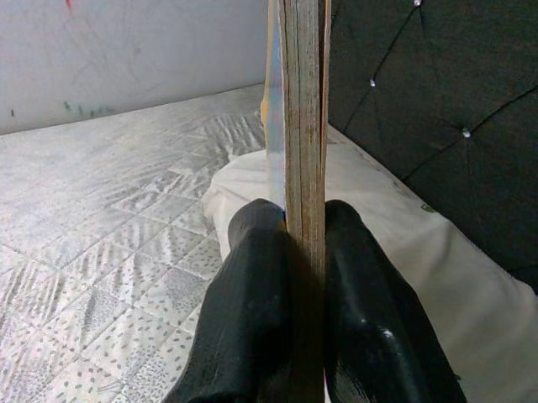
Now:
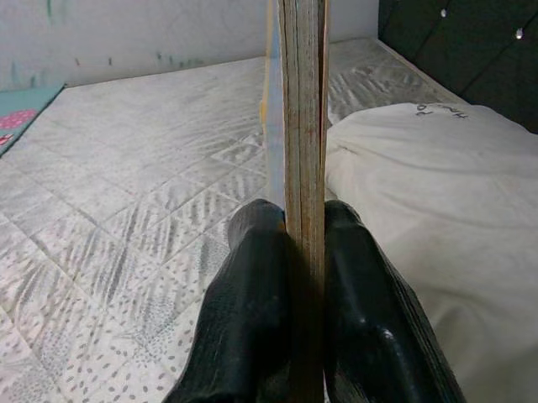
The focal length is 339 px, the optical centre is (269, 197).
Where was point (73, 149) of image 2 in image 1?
out of view
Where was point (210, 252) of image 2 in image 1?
[97, 306]
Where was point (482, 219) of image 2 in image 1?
hidden
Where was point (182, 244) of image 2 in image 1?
[69, 301]
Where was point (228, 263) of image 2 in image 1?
on the gripper
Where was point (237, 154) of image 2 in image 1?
[137, 202]
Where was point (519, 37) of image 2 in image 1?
[372, 86]
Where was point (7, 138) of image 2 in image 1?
out of view
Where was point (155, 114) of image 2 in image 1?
[57, 166]
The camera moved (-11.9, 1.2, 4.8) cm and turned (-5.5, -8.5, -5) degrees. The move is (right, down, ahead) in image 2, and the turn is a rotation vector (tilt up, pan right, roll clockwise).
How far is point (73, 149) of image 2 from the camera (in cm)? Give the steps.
Match in image 1: out of view, so can't triangulate
Estimated depth ≈ 95.1 cm
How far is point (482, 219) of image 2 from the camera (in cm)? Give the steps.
Match in image 1: hidden, so can't triangulate
Estimated depth ≈ 36.2 cm
